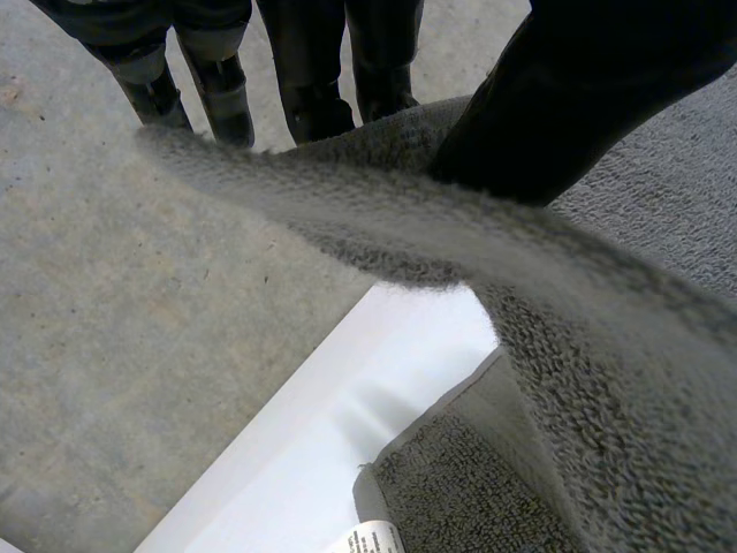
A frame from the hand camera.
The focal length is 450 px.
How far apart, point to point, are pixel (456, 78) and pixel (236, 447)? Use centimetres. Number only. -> 52.9
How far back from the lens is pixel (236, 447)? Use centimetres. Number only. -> 47.9
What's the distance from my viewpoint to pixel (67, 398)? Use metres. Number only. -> 0.462
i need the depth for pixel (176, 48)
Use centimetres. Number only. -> 49.0
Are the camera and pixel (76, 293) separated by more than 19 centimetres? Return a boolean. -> True
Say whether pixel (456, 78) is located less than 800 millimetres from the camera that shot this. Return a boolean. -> True
